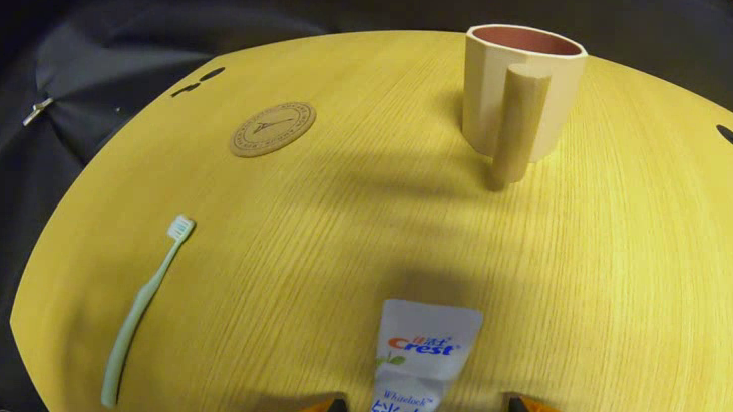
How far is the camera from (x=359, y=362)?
0.146 m

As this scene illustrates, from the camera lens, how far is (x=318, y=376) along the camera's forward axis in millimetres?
145

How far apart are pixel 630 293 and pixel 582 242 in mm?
47

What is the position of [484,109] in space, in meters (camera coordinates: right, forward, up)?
(0.076, 0.202, 0.077)

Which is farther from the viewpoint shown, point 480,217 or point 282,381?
point 480,217

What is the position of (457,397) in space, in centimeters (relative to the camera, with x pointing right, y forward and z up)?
(4.1, 12.3, -10.2)

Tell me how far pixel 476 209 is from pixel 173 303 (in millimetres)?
224

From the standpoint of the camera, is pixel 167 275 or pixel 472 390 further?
pixel 167 275

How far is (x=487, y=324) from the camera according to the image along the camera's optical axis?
0.145 meters

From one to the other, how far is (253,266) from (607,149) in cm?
28.8

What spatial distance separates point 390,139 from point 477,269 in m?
0.141

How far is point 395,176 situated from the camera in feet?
0.746

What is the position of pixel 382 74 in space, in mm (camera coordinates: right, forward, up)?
(11, 346, 172)

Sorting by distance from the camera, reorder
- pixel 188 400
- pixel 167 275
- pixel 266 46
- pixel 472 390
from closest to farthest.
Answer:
pixel 472 390 → pixel 188 400 → pixel 167 275 → pixel 266 46

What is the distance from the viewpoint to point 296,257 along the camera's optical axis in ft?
0.651

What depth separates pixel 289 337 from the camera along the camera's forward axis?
163mm

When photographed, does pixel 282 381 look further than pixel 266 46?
No

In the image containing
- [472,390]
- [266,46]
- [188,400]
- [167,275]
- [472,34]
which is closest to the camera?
[472,390]

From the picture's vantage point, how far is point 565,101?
17.8 cm

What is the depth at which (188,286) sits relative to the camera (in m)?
0.204

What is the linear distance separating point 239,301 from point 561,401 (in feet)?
0.642

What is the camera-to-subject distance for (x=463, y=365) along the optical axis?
13.4cm

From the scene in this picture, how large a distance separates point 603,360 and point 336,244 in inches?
6.80
